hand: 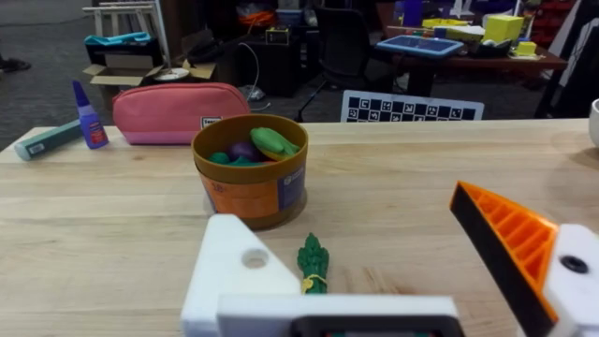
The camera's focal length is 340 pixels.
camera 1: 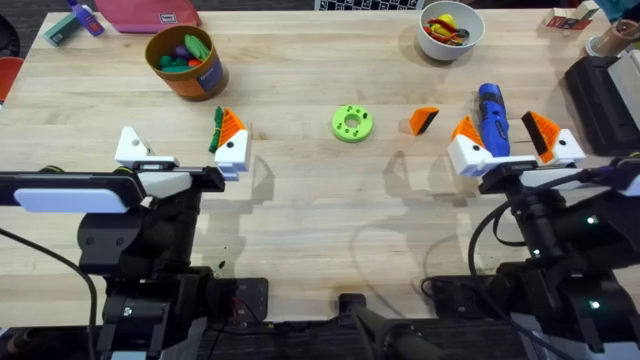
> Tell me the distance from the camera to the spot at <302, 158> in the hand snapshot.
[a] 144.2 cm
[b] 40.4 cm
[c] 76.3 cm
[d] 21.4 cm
[b]
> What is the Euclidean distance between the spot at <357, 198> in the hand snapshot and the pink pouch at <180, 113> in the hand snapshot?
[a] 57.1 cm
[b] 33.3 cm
[b]
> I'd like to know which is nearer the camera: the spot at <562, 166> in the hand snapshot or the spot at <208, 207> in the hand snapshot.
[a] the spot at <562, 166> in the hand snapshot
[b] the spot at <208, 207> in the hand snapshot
[b]
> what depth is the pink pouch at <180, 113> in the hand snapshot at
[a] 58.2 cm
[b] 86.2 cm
[a]
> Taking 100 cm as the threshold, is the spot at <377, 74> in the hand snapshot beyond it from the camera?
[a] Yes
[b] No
[a]
